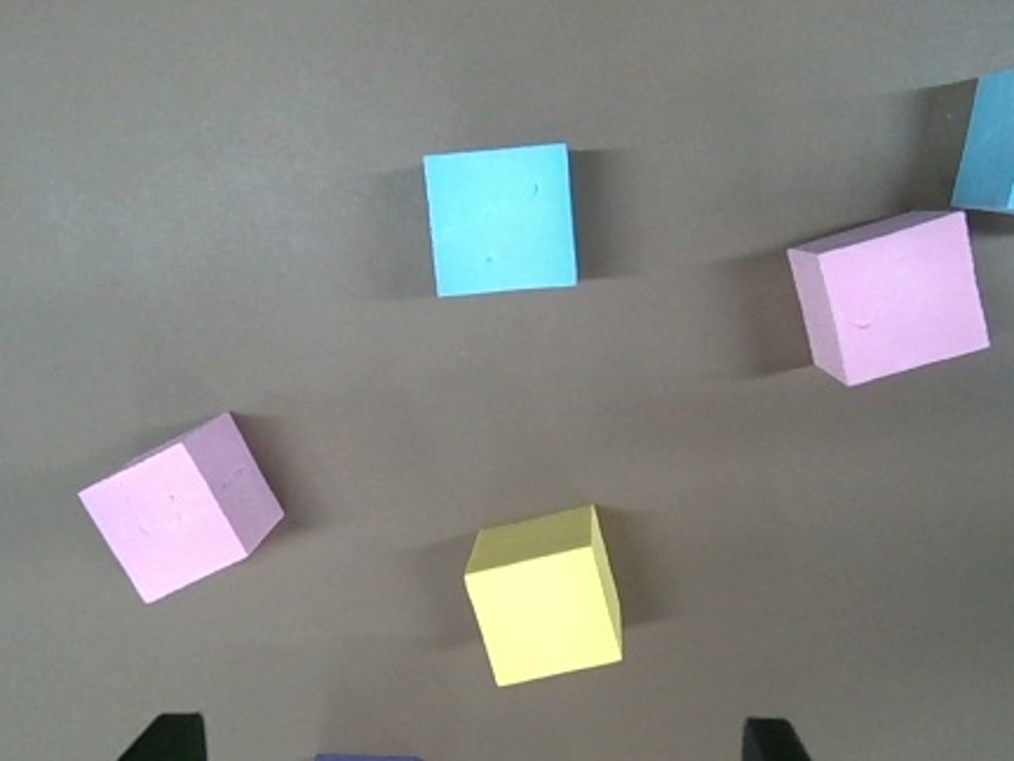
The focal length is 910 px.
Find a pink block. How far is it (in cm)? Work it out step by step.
Pixel: (186, 510)
Opposite edges: (112, 551), (258, 472)
Size in pixels = √((258 − 112)² + (551 − 472)²) = 166 px
Actual size ≈ 7.9 cm
Distance = focal length × actual size / size in pixels = 910 × 7.9 / 166 = 43.3 cm
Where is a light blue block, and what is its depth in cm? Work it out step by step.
Pixel: (501, 203)
Opposite edges: (429, 227), (572, 214)
Size in pixels = √((572 − 429)² + (227 − 214)²) = 144 px
Actual size ≈ 6.1 cm
Distance = focal length × actual size / size in pixels = 910 × 6.1 / 144 = 38.5 cm
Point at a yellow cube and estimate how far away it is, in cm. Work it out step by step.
Pixel: (541, 590)
Opposite edges: (526, 522), (560, 673)
Size in pixels = √((560 − 526)² + (673 − 522)²) = 155 px
Actual size ≈ 7.7 cm
Distance = focal length × actual size / size in pixels = 910 × 7.7 / 155 = 45.2 cm
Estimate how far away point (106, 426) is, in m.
0.481
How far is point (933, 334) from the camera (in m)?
0.389
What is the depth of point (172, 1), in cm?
42.7
